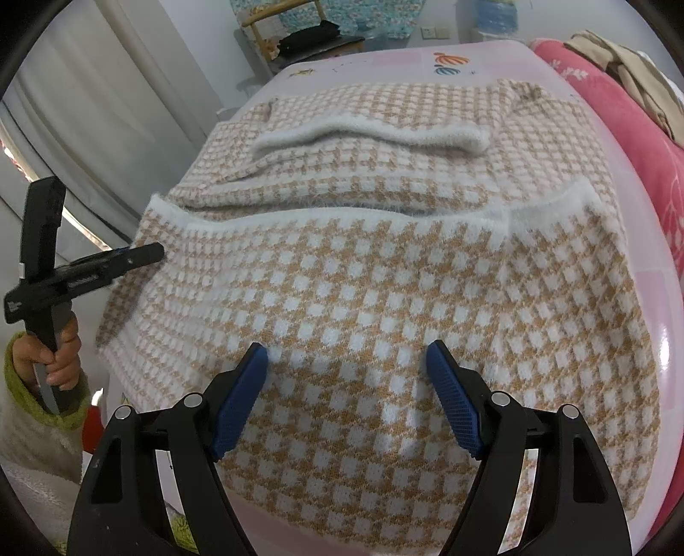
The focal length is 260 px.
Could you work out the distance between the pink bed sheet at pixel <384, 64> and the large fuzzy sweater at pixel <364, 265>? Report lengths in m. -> 0.423 m
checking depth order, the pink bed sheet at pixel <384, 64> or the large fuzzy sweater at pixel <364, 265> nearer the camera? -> the large fuzzy sweater
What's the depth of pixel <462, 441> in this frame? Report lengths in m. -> 0.067 m
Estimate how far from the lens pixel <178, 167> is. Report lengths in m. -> 1.141 m
